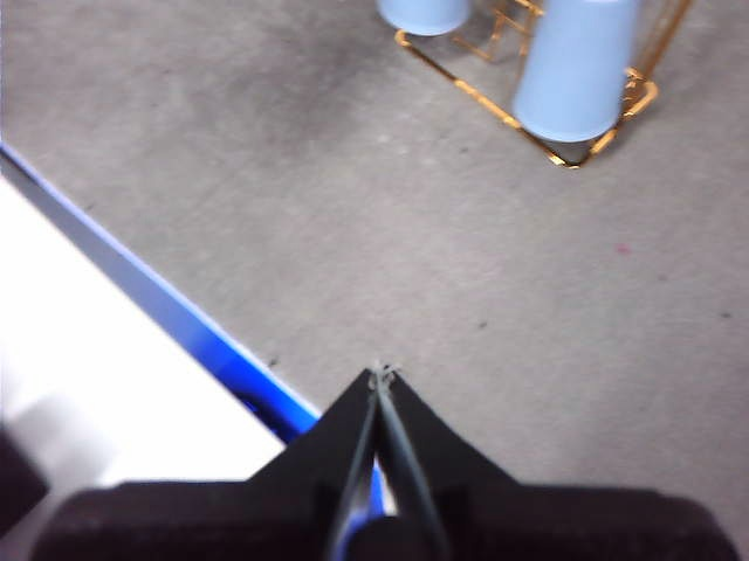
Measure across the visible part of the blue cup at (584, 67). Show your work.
Real span ≈ 7.2 cm
Opposite edges: (528, 56), (625, 76)
Apparent span = √((625 − 528)² + (76 − 56)²) = 99 px
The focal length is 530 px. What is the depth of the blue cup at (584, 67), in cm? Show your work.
Distance from the camera = focal length × real span ÷ apparent span = 530 × 7.2 ÷ 99 = 38.5 cm
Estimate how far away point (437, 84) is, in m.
0.504
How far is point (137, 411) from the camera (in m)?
0.385
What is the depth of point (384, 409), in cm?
10.9
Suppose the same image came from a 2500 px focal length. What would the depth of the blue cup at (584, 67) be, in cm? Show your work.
Distance from the camera = focal length × real span ÷ apparent span = 2500 × 7.2 ÷ 99 = 181.8 cm
